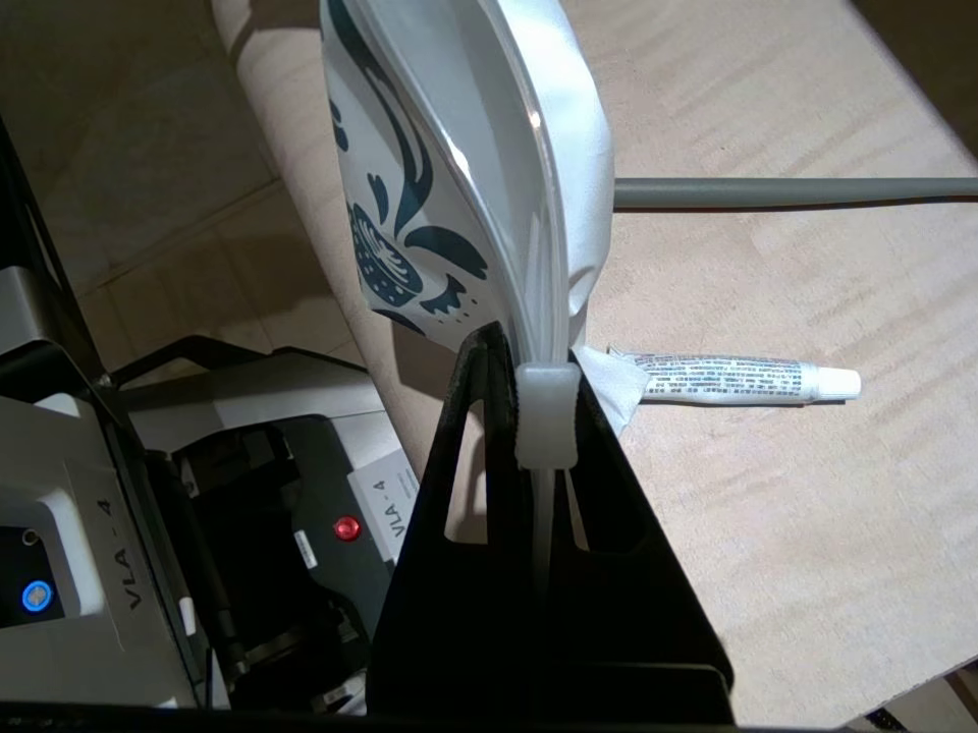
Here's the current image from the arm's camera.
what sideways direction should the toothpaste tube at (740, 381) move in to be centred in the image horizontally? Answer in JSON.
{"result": "left"}
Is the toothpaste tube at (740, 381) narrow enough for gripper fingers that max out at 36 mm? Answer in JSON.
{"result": true}
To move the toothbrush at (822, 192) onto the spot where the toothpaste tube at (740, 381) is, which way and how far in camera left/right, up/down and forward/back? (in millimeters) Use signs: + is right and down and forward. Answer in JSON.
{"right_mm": -34, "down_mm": 61, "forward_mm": -16}
